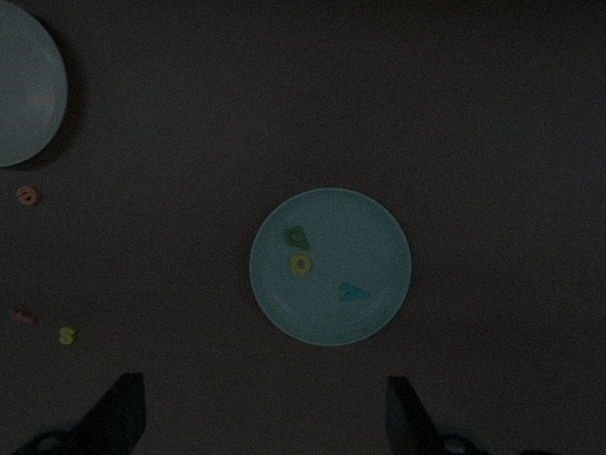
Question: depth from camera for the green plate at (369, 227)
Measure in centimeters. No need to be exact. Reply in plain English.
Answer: In this image, the depth of the green plate at (369, 227) is roughly 51cm.

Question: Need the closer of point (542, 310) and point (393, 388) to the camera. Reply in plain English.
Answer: Of point (542, 310) and point (393, 388), the shallower in depth is point (393, 388).

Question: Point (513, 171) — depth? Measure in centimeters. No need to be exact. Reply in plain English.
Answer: Seen from the camera, point (513, 171) lies at a depth of 51cm.

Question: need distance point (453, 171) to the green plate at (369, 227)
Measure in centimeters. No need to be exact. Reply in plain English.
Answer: In the real scene, point (453, 171) and the green plate at (369, 227) are separated by 12cm, point to point.

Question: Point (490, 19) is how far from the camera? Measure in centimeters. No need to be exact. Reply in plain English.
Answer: The depth of point (490, 19) is 49cm.

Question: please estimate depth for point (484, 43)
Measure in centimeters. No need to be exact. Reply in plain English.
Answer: Relative to the camera, point (484, 43) sits at a depth of 49cm.

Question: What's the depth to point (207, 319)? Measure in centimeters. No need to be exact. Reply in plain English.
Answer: Point (207, 319) appears at a camera distance of 55cm.

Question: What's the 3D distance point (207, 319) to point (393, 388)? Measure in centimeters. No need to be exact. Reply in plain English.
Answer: Point (207, 319) and point (393, 388) are 44cm apart.

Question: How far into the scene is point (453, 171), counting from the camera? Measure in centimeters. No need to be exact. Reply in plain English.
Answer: In this image, the depth of point (453, 171) is roughly 51cm.

